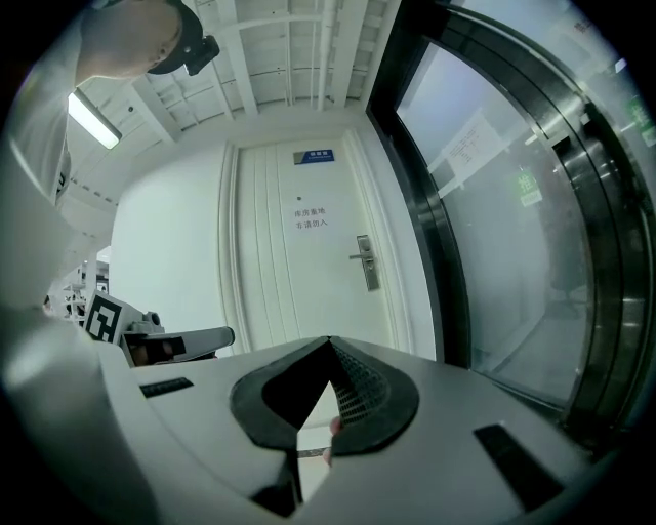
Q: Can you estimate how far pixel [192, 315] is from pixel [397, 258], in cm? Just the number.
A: 127.8
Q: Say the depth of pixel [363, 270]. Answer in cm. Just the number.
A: 90.6
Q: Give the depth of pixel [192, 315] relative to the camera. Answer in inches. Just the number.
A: 28.0
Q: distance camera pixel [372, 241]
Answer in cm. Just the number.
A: 92.4
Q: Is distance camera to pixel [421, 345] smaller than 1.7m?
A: Yes
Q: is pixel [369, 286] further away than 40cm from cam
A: Yes
